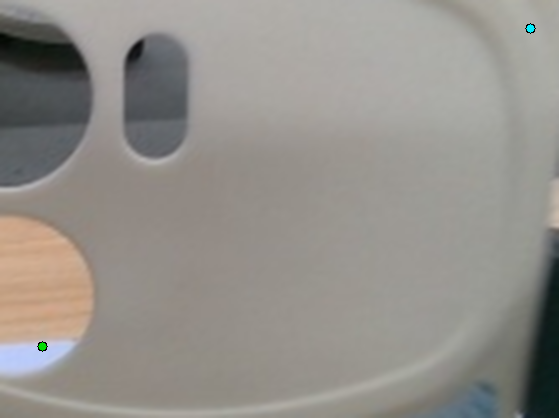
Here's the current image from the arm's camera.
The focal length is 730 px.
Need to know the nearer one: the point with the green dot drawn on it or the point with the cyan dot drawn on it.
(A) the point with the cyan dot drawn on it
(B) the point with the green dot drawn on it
A
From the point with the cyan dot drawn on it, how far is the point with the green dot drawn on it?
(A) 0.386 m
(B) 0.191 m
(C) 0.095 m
B
